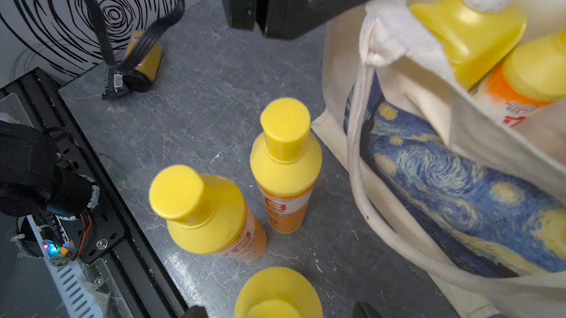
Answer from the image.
<question>To line up with the gripper, should the small yellow bottle at (542, 72) travel right or left across the picture?</question>
<answer>Left</answer>
<question>Is the gripper to the right or left of the yellow pump bottle at (478, 36) in the image?</question>
<answer>Left</answer>
<question>Taking the small yellow bottle at (542, 72) as reference, does the shopping bag at (377, 39) lie to the right or left of it in the picture?</question>
<answer>Left</answer>
